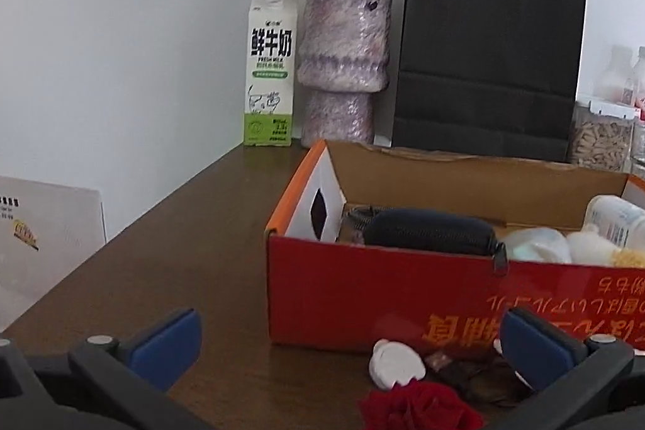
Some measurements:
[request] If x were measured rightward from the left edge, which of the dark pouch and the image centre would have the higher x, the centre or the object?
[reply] The object.
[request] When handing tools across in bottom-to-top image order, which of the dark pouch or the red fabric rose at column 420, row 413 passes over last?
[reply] The dark pouch.
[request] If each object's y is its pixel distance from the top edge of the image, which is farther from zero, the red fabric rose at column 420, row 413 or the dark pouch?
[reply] The red fabric rose.
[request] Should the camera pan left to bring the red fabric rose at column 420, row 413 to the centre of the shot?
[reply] No.
